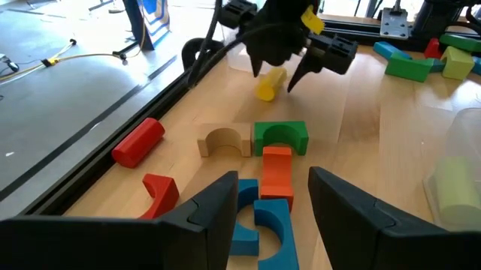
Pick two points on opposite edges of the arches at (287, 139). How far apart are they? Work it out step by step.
Actual size ≈ 6.2 cm
Opposite edges: (252, 139), (308, 139)
Apparent size = 308 - 252 = 56 px
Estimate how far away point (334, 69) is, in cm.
29.6
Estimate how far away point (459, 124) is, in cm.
20.3
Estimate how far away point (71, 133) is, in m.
1.679
